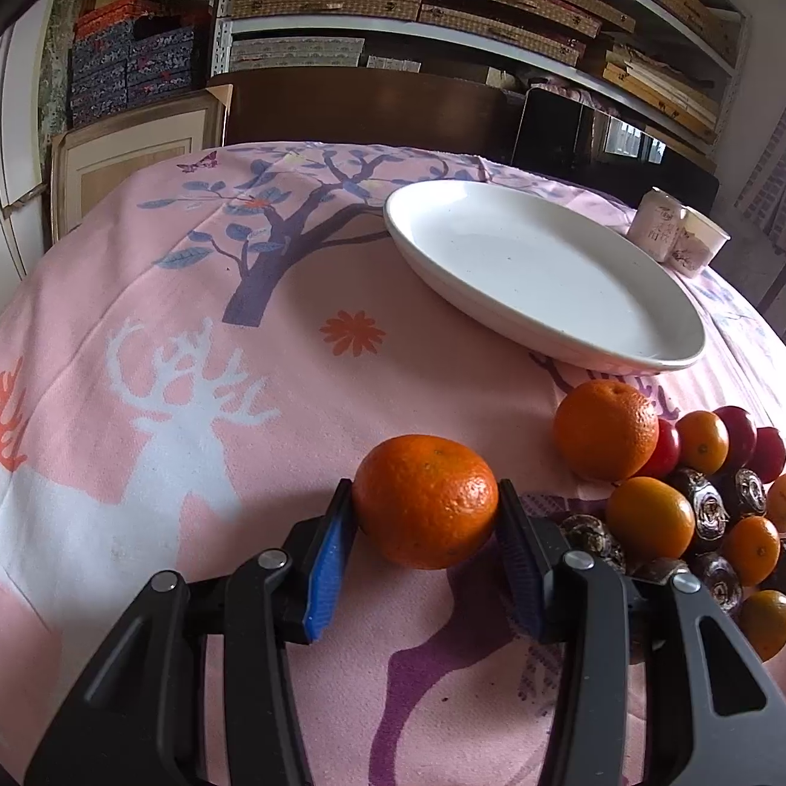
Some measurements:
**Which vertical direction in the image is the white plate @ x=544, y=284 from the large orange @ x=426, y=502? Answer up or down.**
up

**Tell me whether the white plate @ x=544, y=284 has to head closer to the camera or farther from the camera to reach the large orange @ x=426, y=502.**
closer

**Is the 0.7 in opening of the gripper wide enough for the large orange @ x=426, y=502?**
no

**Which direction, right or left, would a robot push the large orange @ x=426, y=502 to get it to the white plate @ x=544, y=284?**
right

